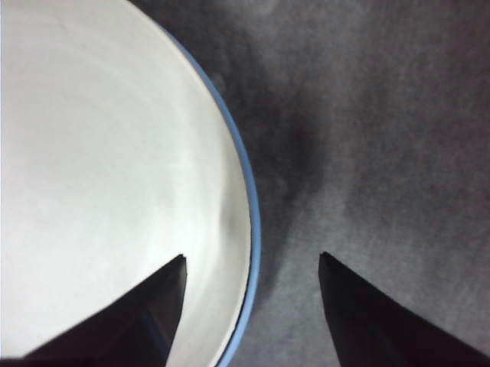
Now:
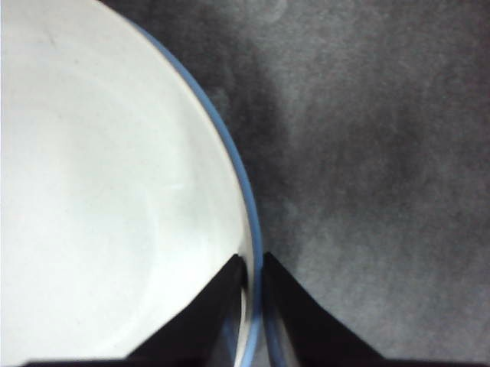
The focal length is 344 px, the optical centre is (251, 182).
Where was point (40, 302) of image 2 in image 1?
[42, 277]
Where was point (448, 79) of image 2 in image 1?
[421, 67]
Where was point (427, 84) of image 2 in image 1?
[403, 71]
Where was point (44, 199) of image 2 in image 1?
[49, 178]
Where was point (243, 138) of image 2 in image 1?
[238, 120]
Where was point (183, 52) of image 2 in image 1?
[183, 40]
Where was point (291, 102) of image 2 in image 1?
[282, 86]
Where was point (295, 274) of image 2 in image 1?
[284, 245]
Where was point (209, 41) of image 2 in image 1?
[207, 31]
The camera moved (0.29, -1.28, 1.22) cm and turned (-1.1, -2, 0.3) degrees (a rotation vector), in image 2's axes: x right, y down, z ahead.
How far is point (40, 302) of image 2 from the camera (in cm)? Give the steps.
Same point in image 1: (42, 277)
Lens distortion: small
Without the rotation = (42, 277) rotated by (1.1, 2, -0.3) degrees = (60, 269)
Shift in y = 269 - 302 = -33 px
Pixels from centre = 269 - 182 = 87 px
Depth = (focal length * move down - pixels from centre * move ahead) / shift = (344 * (-1.28) - 87 * 1.22) / (-33) = (-440.32 - 106.14) / (-33) = -546.46 / (-33) = 16.6 cm
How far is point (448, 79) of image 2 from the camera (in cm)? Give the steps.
Same point in image 1: (421, 67)
Lens distortion: small
Without the rotation = (421, 67) rotated by (1.1, 2, -0.3) degrees = (437, 56)
Shift in y = 56 - 79 = -23 px
Pixels from centre = 56 - 182 = -126 px
Depth = (focal length * move down - pixels from centre * move ahead) / shift = (344 * (-1.28) - (-126) * 1.22) / (-23) = (-440.32 - (-153.72)) / (-23) = -286.6 / (-23) = 12.5 cm
